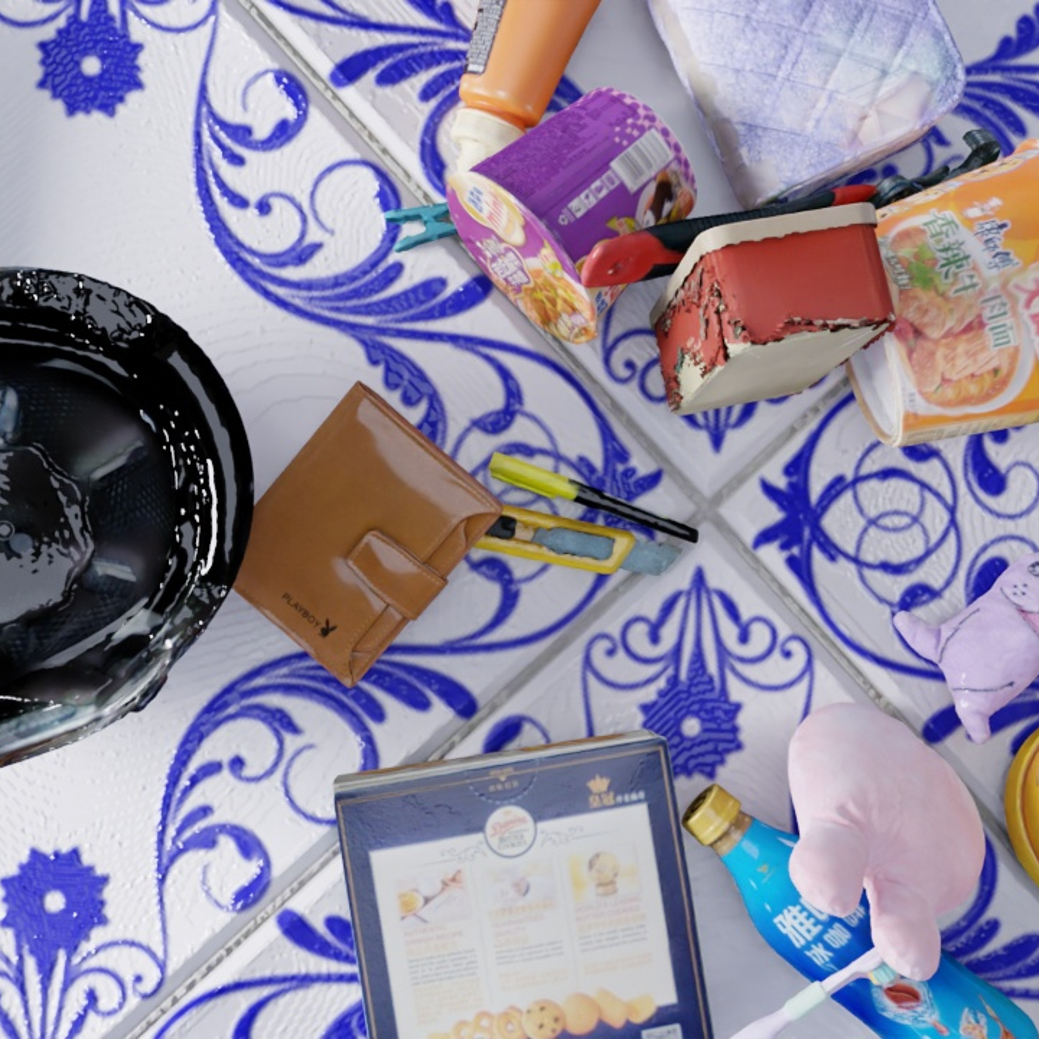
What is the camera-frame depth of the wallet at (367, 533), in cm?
71.2
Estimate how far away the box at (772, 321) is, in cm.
66.9
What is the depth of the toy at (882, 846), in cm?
68.1
